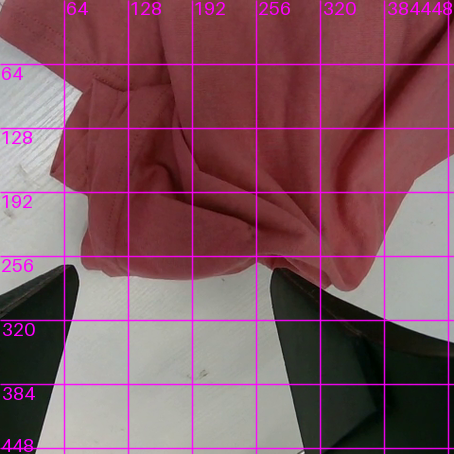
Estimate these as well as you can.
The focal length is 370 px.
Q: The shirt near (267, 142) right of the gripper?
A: yes
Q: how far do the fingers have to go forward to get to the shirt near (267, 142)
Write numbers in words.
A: nine centimetres
